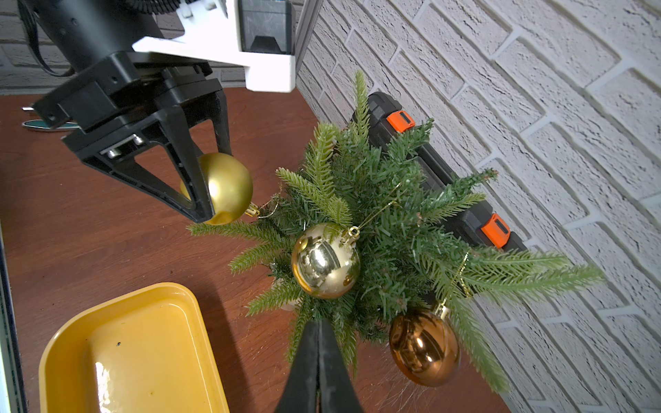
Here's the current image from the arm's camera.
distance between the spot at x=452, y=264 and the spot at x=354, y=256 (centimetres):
8.7
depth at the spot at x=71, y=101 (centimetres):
12.2
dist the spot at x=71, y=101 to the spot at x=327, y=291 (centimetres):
19.0
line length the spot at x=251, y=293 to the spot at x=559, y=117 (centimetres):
61.4
